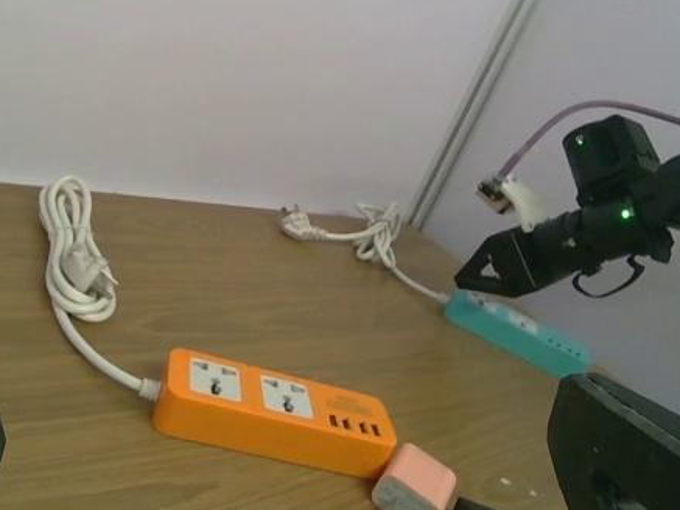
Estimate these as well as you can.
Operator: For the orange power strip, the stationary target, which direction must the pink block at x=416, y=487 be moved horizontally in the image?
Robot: Left.
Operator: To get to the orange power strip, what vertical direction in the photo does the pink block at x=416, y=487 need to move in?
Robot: Up.
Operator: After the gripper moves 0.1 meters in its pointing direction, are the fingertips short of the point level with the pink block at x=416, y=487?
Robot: Yes.
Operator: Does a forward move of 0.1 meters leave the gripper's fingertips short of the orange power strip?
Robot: Yes.
